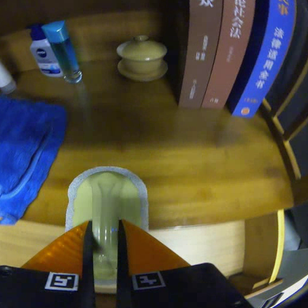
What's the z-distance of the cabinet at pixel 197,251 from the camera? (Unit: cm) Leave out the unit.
28.2
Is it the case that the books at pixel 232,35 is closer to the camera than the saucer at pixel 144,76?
Yes.
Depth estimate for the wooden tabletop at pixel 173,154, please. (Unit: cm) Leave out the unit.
25.1
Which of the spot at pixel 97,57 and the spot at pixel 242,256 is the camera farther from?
spot at pixel 97,57
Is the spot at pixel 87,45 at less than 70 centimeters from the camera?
Yes.
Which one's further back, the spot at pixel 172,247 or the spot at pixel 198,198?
spot at pixel 172,247
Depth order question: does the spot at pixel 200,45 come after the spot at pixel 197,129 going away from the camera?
No.
